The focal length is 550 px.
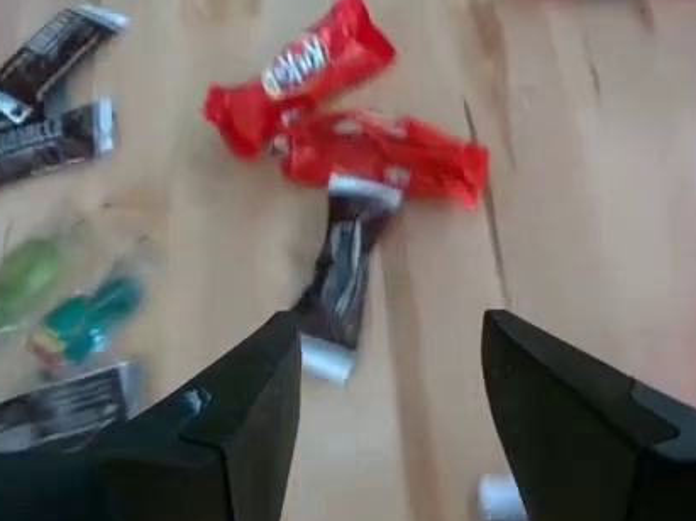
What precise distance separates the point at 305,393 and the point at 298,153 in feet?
0.30

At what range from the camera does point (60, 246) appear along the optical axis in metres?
0.24

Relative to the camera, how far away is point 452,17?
0.818 feet

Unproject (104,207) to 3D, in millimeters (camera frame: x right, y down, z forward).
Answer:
(-108, -24, 243)

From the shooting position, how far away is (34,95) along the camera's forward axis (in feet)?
0.83

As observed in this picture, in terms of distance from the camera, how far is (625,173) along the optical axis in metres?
0.21

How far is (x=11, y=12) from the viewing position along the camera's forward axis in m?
0.29

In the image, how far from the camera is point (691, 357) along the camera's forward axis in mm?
188

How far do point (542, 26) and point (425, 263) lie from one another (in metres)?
0.12

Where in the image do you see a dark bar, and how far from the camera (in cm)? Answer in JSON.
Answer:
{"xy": [341, 278], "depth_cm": 20.4}

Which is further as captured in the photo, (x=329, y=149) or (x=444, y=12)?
(x=444, y=12)

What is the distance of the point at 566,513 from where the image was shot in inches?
3.00

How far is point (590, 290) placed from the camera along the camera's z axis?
0.20 metres

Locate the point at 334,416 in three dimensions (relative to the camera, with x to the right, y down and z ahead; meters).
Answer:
(-0.005, 0.056, 0.200)

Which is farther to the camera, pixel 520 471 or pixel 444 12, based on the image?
pixel 444 12

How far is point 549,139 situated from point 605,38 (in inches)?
2.24

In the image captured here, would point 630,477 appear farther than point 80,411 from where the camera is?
No

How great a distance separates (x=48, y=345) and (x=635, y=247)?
0.23 m
